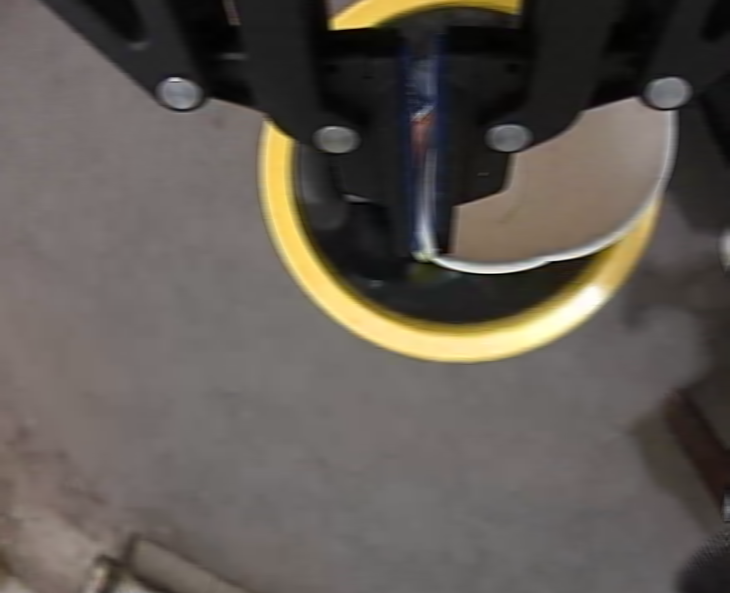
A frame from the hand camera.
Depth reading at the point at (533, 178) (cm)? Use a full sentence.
In this image, the depth of the point at (533, 178) is roughly 14.3 centimeters.
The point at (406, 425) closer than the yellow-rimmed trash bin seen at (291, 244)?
no
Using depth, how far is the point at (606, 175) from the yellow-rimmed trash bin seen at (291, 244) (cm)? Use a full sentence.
From the point at (606, 175) to the yellow-rimmed trash bin seen at (291, 244) it is 24.7 centimeters.
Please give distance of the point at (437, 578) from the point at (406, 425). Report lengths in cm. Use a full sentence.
Taking depth into account, the point at (437, 578) and the point at (406, 425) are 39.4 centimeters apart.
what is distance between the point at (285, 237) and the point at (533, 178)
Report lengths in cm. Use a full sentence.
The distance of the point at (285, 237) from the point at (533, 178) is about 23.1 centimeters.
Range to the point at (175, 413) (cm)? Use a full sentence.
The picture puts the point at (175, 413) at a depth of 74.6 centimeters.
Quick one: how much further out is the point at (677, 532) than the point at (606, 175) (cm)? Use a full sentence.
The offset in depth of the point at (677, 532) relative to the point at (606, 175) is 68.1 centimeters.
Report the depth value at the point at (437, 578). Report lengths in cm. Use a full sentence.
Looking through the camera, the point at (437, 578) is about 88.0 centimeters away.
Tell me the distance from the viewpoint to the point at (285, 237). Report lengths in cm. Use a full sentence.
The depth at the point at (285, 237) is 34.9 centimeters.
